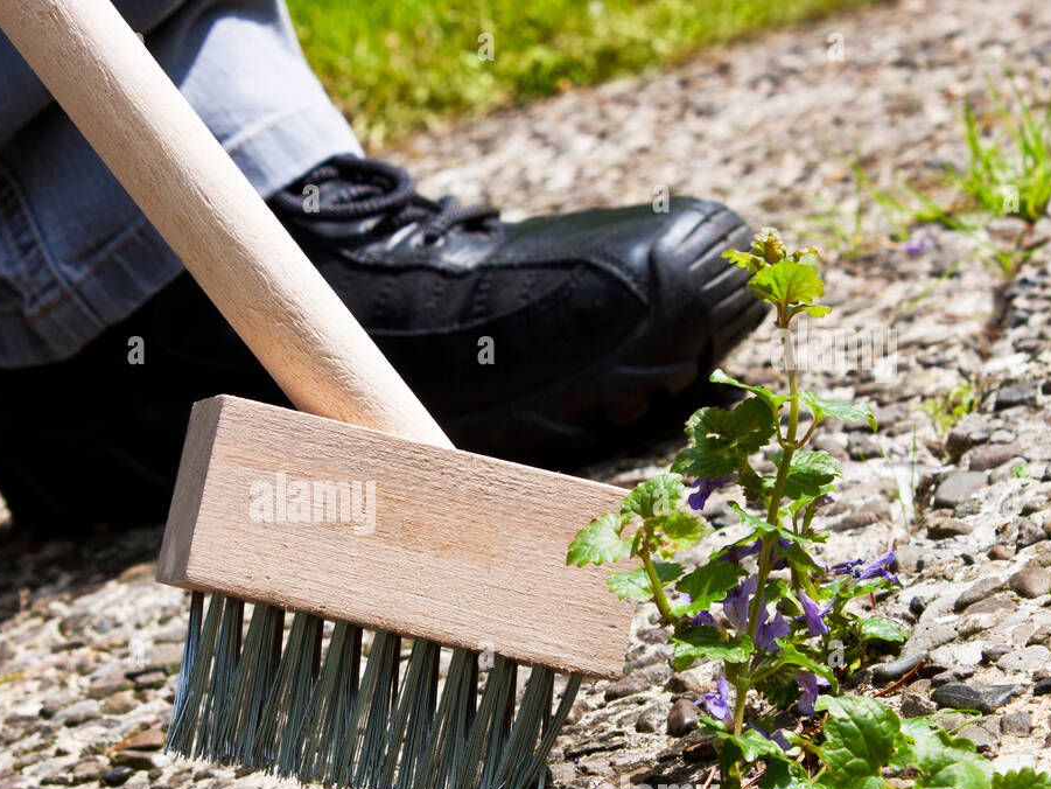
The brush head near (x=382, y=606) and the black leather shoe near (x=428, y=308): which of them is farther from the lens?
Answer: black leather shoe
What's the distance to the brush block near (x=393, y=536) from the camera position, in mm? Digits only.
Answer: 586
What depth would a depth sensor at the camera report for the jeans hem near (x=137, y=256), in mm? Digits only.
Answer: 768
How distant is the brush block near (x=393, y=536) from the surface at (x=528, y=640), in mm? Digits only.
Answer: 48
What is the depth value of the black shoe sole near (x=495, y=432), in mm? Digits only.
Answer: 759
